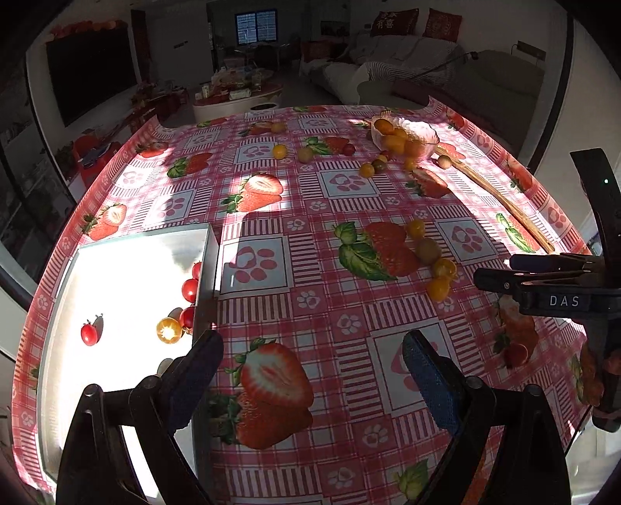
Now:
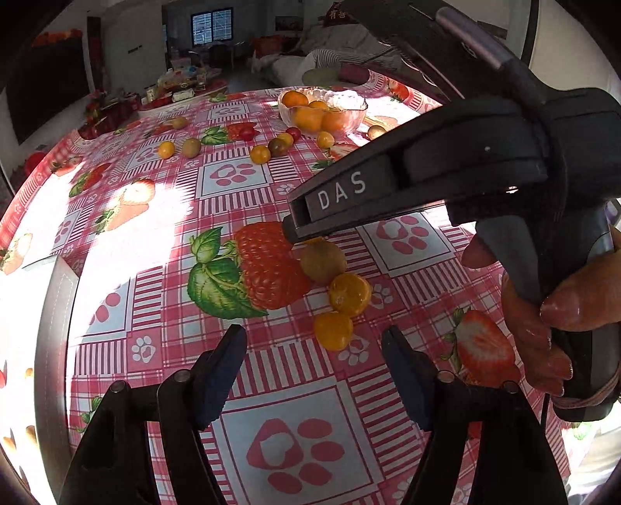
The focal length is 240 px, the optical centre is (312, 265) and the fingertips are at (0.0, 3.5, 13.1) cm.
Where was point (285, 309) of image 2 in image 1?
[407, 277]
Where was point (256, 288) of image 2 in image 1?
[387, 263]
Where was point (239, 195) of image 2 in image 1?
[359, 200]
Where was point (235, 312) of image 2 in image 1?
[377, 277]
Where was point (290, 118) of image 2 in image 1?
[381, 141]
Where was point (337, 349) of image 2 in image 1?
[438, 301]
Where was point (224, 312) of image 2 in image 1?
[369, 276]
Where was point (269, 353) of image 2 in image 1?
[401, 302]
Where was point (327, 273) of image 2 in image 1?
[433, 257]
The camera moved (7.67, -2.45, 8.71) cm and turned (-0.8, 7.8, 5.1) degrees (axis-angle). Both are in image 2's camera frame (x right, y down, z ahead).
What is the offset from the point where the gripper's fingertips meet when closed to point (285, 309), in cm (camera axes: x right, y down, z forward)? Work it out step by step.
Match in image 1: (407, 277)
Lens distortion: too large to triangulate
Depth by eye ≈ 14.1 cm
Right of the camera = (x - centre x) * depth / focal length = (285 - 312) * 14.1 / 240 = -1.6 cm
Down from the camera = (y - centre y) * depth / focal length = (309 - 265) * 14.1 / 240 = 2.6 cm
From the fingertips = (right, down, depth) - fingertips = (-1.6, 2.6, 14.1) - (0.0, 3.5, 13.1) = (-1.6, -0.9, 1.0) cm
Between the fingers? maybe
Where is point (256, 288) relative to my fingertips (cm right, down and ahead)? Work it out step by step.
Match in image 1: (387, 263)
Lens distortion: small
With the camera's turn undone = (387, 263) rotated by (0.8, -7.8, -5.1) degrees = (352, 255)
Shift in x = 352 - 256 = 96 px
Pixels from centre = 352 - 312 = 40 px
Depth = (focal length * move right - pixels from centre * move ahead) / shift = (240 * 7.67 - 40 * 8.71) / 96 = (1840.8 - 348.4) / 96 = 1492.4 / 96 = 15.5 cm
Right of the camera = (x - centre x) * depth / focal length = (256 - 312) * 15.5 / 240 = -3.6 cm
Down from the camera = (y - centre y) * depth / focal length = (288 - 265) * 15.5 / 240 = 1.5 cm
From the fingertips = (right, down, depth) - fingertips = (-3.6, 1.5, 15.5) - (0.0, 3.5, 13.1) = (-3.6, -2.0, 2.4) cm
Between the fingers? no
